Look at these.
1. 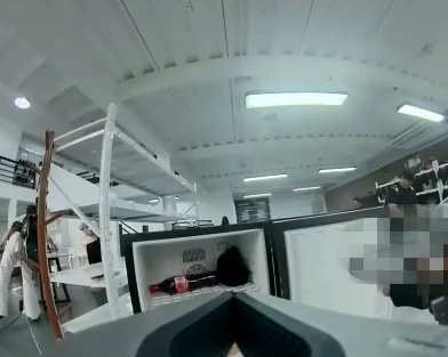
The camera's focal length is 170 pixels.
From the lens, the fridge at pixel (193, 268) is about 0.59m away.
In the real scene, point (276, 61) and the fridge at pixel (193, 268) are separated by 2.02m, point to point.
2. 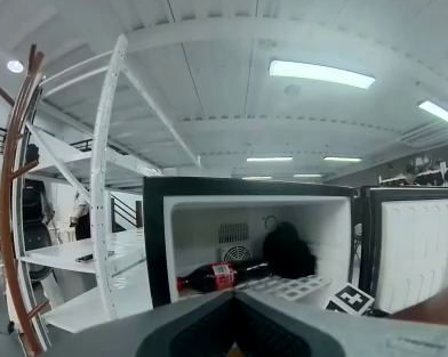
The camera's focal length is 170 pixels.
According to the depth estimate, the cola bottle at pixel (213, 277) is 0.31m from the camera.
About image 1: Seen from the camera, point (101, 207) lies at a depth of 0.74m.
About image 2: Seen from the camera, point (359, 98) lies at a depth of 2.30m.
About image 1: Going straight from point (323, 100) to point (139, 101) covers 2.26m.
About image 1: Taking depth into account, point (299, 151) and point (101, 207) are 4.05m apart.
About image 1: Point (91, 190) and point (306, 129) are 5.83m apart.
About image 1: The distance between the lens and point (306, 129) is 3.14m.
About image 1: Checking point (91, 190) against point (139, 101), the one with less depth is point (139, 101).
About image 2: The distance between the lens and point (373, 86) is 1.95m.
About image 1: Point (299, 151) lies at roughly 3.90m from the camera.
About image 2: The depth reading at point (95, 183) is 0.51m.
